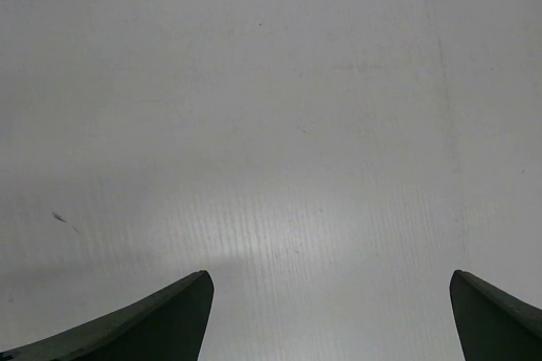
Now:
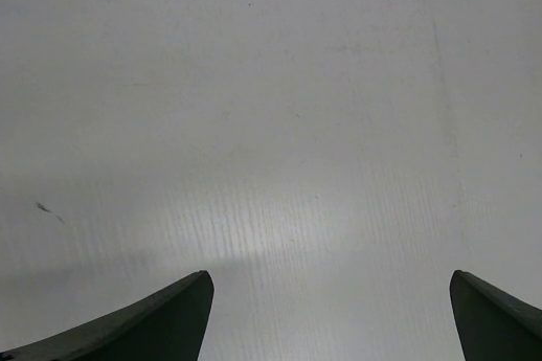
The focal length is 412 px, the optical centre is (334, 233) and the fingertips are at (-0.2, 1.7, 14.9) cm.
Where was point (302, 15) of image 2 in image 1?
[311, 34]
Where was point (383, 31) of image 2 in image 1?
[389, 50]
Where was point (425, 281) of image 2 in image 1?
[426, 292]
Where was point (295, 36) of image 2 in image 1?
[304, 54]
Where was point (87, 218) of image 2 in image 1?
[93, 219]
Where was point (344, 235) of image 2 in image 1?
[348, 247]
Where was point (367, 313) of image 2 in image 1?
[369, 323]
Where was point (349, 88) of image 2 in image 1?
[356, 105]
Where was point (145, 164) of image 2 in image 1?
[153, 172]
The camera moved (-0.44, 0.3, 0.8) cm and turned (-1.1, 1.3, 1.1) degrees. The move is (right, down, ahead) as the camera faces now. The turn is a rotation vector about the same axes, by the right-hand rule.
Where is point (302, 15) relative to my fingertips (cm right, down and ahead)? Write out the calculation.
Same point in image 1: (311, 34)
Lens distortion: small
Corrected for the turn = (311, 34) rotated by (1.1, -1.3, -1.1) degrees = (297, 24)
Disparity in y = 24 - 15 = 9 px, too small to triangulate
Depth by eye: about 29.0 cm
Right of the camera: about -2.2 cm
Down from the camera: about -15.5 cm
Offset = (right, down, depth) - fingertips = (-2.2, -15.5, 29.0) - (-0.2, 1.7, 14.9) = (-2.0, -17.2, 14.1) cm
Would closing now pinch that exact spot? no
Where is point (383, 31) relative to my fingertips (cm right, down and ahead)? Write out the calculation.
Same point in image 1: (389, 50)
Lens distortion: small
Corrected for the turn = (389, 50) rotated by (1.1, -1.3, -1.1) degrees = (376, 40)
Disparity in y = 40 - 31 = 9 px, too small to triangulate
Depth by eye: about 32.0 cm
Right of the camera = (x - centre x) * depth / focal length = (383 - 334) * 32.0 / 412 = 3.8 cm
Down from the camera = (y - centre y) * depth / focal length = (31 - 233) * 32.0 / 412 = -15.7 cm
Offset = (right, down, depth) - fingertips = (3.8, -15.7, 32.0) - (-0.2, 1.7, 14.9) = (4.0, -17.4, 17.1) cm
Would closing now pinch that exact spot? no
